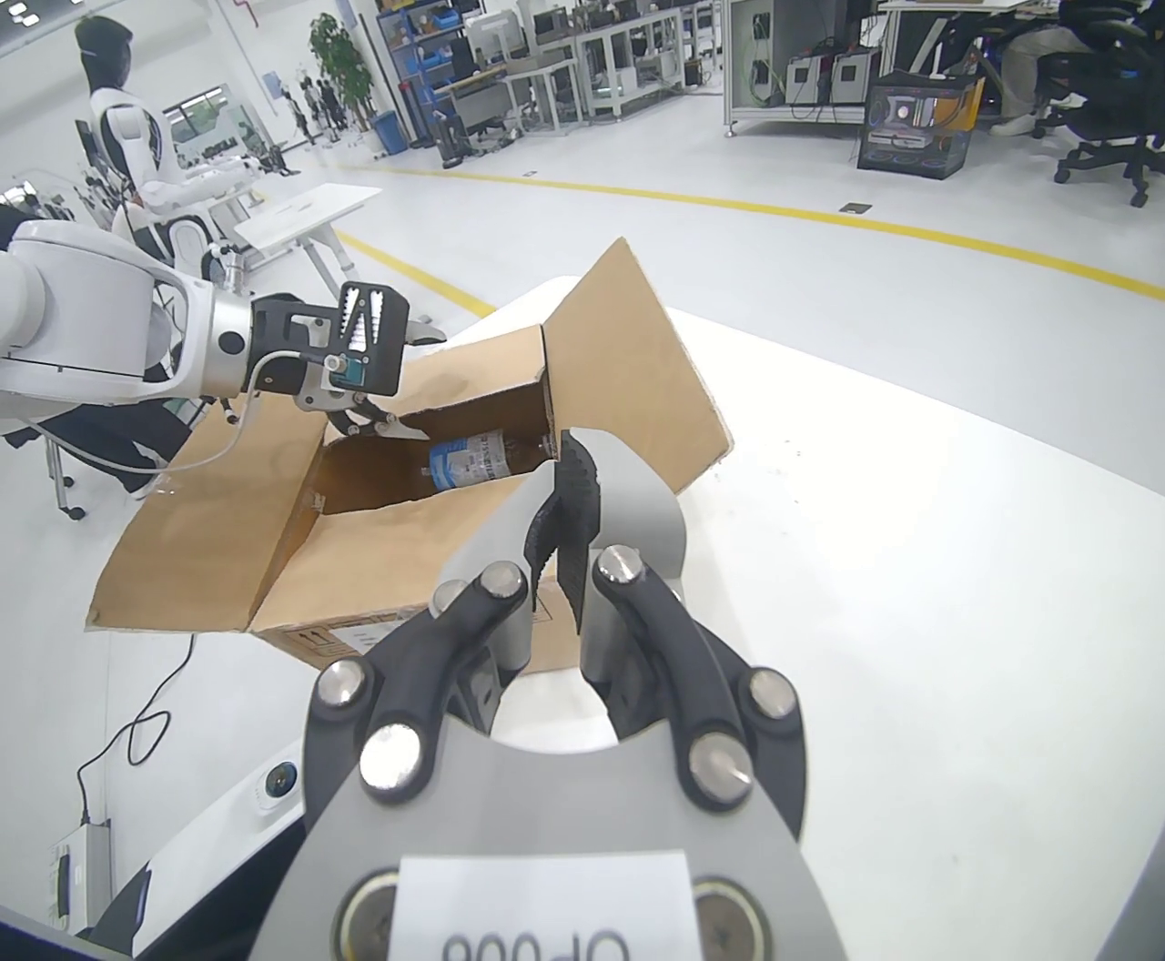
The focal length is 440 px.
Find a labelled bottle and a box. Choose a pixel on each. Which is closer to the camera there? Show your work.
Labelled bottle: at (479, 459), depth ≈ 45.0 cm
Box: at (920, 121), depth ≈ 199.4 cm
Depths: 45.0 < 199.4
Closer to the camera: labelled bottle
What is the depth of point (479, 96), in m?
4.759
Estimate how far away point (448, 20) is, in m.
4.761
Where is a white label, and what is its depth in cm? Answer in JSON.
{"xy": [588, 905], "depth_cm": 4.3}
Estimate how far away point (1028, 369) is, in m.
1.183
